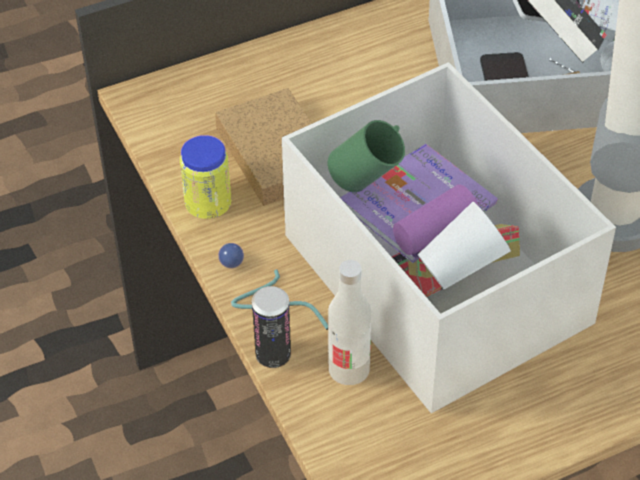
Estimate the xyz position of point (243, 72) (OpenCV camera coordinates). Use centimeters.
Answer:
(-13.4, -29.3, 259.5)

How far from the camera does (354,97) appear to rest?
8.371 ft

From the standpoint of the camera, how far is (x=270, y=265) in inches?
90.92

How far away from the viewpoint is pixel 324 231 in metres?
2.192

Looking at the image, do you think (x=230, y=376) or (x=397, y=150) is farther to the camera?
(x=230, y=376)

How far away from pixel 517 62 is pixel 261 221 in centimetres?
56.4

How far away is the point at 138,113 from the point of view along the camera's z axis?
253.1 centimetres

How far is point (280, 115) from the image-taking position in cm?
246.5

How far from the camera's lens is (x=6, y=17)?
12.980 feet

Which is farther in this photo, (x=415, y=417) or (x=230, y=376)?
(x=230, y=376)

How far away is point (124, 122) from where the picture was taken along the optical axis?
8.257 feet

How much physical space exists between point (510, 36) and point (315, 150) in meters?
0.583

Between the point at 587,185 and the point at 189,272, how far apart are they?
0.980 m

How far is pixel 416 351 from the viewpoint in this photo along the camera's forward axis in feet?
6.816

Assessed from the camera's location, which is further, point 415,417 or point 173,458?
point 173,458

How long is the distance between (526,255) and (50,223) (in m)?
1.507

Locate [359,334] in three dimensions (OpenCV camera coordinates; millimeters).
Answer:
(55, 132, 2073)
